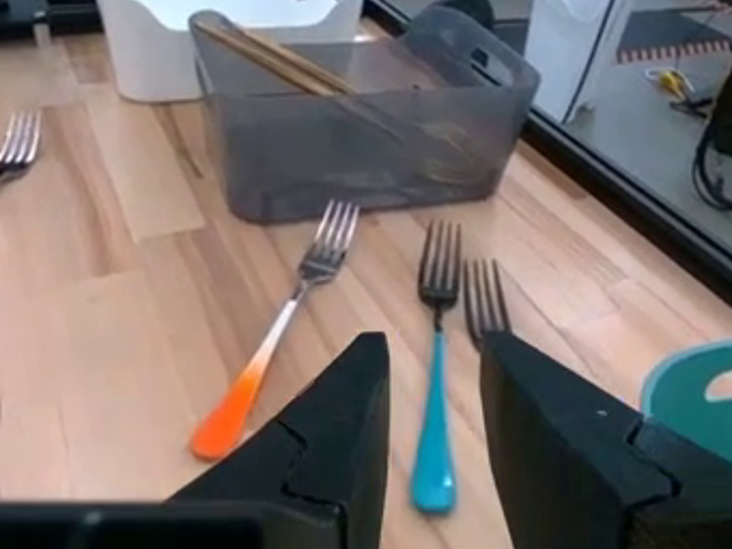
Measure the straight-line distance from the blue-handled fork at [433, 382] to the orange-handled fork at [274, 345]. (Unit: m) 0.077 meters
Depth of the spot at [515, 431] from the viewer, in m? 0.093 meters
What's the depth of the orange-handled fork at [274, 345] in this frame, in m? 0.332 meters
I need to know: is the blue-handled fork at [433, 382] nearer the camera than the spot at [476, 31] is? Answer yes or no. Yes
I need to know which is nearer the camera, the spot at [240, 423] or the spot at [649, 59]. The spot at [240, 423]
